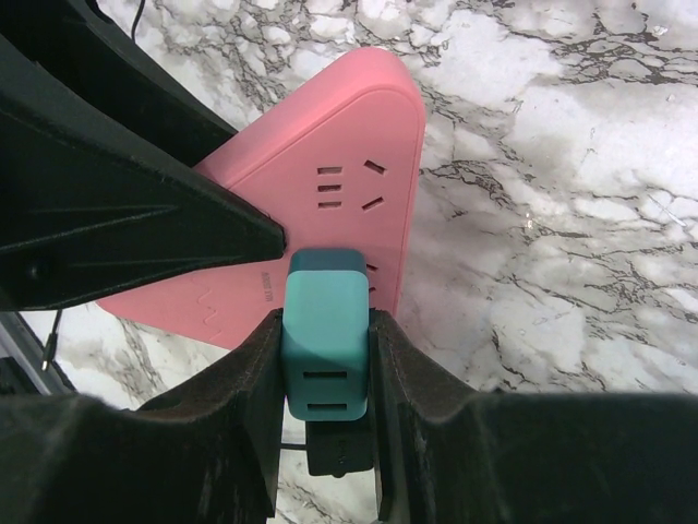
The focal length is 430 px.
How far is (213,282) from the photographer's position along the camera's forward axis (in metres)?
0.15

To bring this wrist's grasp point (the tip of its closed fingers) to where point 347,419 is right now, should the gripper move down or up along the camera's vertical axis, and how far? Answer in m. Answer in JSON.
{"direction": "down", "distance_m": 0.031}

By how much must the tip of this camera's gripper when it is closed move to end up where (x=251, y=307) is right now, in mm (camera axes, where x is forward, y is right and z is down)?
(16, -33, -3)

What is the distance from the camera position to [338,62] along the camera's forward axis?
0.13 m

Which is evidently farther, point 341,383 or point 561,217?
point 561,217

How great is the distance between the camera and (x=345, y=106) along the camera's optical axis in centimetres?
11.8

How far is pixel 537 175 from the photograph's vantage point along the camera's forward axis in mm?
196

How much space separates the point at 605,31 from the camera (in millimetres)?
184

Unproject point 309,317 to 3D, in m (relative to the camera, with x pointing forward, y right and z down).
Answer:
(0.125, -0.013, 0.015)

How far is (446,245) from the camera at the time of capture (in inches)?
8.51

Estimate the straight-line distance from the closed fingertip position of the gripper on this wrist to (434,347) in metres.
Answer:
0.09

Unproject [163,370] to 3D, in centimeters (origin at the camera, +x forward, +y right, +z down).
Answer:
(31.9, -14.2, 7.9)

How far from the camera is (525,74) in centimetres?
20.0

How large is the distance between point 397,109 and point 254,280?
77 millimetres

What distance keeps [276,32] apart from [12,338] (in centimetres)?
41.1

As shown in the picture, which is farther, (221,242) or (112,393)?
(112,393)

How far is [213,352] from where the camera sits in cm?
29.4

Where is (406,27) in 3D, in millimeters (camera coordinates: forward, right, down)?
(230, 29, -129)

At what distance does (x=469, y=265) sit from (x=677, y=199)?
0.09 metres

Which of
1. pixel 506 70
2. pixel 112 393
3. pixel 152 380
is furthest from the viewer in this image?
pixel 112 393

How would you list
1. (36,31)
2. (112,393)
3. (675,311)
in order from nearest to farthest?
(36,31)
(675,311)
(112,393)

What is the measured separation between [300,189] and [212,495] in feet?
0.29

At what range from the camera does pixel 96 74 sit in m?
0.13

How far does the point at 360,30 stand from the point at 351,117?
0.16m

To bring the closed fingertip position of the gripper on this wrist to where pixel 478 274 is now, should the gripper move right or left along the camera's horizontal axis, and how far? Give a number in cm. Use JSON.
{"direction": "right", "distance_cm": 6.7}

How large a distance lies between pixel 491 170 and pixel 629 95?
6.3 centimetres

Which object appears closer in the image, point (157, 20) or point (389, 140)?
point (389, 140)
